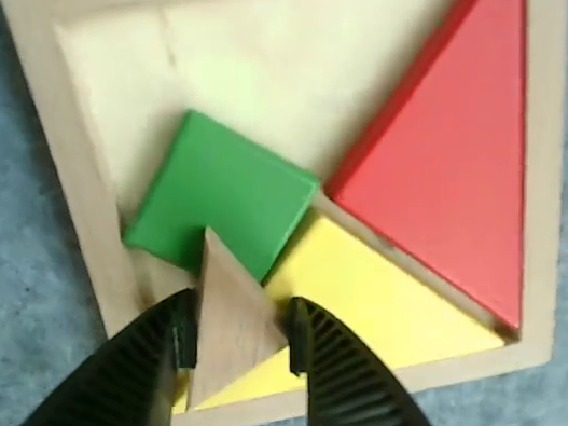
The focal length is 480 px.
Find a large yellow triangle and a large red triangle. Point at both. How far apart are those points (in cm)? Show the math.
Large yellow triangle: pixel (365, 303), depth ≈ 12.6 cm
Large red triangle: pixel (442, 164), depth ≈ 11.5 cm
Difference across the image ≈ 3.8 cm
Depth difference = 12.6 − 11.5 = 1.1 cm
Distance = √(difference across the image² + depth difference²) = √(3.8² + 1.1²) = 4.0 cm
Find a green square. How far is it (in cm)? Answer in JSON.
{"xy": [220, 201], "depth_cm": 11.2}
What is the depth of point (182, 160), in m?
0.11
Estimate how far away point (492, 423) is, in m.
0.16
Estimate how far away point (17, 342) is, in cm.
12.8
